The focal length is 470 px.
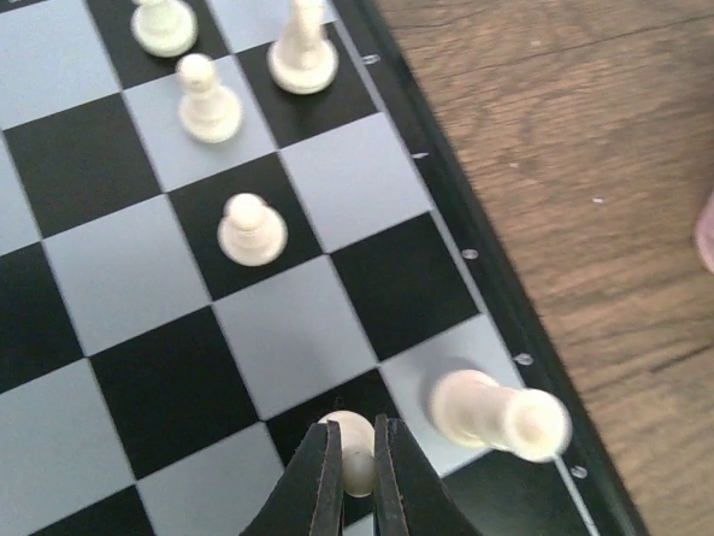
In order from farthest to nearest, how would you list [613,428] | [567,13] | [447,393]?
[567,13] > [613,428] > [447,393]

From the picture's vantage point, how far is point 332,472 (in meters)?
0.075

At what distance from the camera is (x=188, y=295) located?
0.118 metres

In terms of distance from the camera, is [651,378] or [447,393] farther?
[651,378]

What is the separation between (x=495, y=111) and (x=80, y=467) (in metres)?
0.157

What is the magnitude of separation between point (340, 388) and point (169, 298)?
4.8 cm

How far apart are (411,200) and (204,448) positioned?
0.271 ft

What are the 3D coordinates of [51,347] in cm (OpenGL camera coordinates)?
(-7.3, -1.9, -11.1)

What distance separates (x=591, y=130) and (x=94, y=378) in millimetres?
170

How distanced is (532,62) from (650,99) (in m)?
0.045

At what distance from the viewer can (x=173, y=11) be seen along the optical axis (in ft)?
0.409

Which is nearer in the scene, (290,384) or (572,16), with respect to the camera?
(290,384)

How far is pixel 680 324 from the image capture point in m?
0.152

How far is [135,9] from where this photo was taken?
13.3 centimetres

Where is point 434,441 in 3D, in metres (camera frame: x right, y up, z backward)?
(0.019, -0.044, -0.118)

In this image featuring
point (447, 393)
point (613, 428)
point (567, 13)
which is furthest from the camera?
point (567, 13)

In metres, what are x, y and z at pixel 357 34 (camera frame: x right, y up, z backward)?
(0.000, 0.069, -0.140)

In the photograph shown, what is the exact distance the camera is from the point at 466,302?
127 mm

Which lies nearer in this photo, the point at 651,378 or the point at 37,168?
the point at 37,168

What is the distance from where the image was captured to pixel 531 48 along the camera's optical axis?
0.546 ft

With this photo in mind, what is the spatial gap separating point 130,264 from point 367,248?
60mm

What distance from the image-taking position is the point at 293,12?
0.110m

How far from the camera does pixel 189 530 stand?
10.7cm
